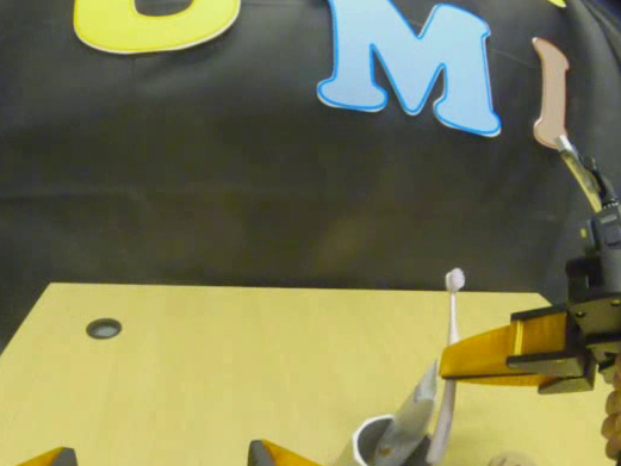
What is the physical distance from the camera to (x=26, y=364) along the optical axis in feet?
1.360

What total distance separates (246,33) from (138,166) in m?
0.356

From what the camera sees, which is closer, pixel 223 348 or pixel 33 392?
pixel 33 392

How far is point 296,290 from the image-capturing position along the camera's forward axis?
0.804 metres

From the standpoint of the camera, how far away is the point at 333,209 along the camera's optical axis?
768 millimetres

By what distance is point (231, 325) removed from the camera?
24.85 inches

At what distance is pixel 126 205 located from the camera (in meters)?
0.670

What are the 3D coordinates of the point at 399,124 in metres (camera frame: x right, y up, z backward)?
(0.196, 0.245, -0.728)

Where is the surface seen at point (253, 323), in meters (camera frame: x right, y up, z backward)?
(-0.098, -0.183, -0.653)

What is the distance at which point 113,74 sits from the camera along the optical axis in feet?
1.870

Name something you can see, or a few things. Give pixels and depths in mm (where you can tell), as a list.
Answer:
- silvery toothpaste tube [414, 416]
- toothbrush [452, 316]
- white cup [383, 454]
- wooden desktop [166, 381]: 460 mm

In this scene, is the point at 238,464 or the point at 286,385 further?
the point at 286,385

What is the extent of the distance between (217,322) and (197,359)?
0.117m

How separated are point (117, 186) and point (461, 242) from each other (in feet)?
2.541

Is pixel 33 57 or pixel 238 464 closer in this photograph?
pixel 238 464

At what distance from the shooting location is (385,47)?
2.172 feet

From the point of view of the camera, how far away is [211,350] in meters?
0.552

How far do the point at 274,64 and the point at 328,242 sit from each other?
1.346 ft
